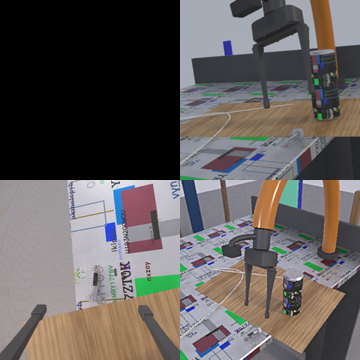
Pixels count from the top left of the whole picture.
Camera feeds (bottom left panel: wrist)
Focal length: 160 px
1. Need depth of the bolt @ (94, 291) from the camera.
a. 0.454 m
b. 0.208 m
b. 0.208 m
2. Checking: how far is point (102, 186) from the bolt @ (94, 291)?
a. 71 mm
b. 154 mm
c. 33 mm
b. 154 mm
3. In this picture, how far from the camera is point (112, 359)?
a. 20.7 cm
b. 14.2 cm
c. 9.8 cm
a. 20.7 cm
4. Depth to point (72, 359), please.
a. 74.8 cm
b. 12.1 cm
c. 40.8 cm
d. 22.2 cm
d. 22.2 cm
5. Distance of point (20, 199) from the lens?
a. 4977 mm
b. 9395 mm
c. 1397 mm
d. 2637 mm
c. 1397 mm
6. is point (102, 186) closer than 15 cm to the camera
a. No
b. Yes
a. No
